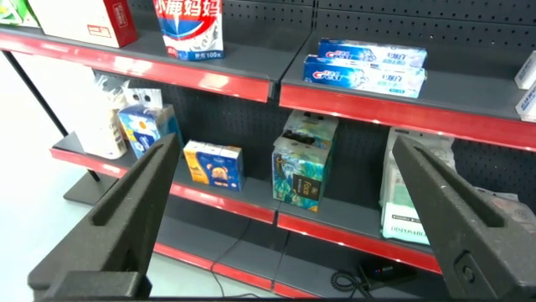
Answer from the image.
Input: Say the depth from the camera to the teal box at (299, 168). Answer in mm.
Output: Its depth is about 669 millimeters.
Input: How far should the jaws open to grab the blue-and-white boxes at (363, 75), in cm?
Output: I'd put it at 4.6 centimeters.
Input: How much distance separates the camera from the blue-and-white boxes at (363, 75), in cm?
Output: I'd say 46.6 centimeters.
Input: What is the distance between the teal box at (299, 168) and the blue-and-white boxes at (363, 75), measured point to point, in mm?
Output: I get 276 millimeters.
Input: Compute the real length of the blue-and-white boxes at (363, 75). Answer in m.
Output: Roughly 0.196 meters at its longest.
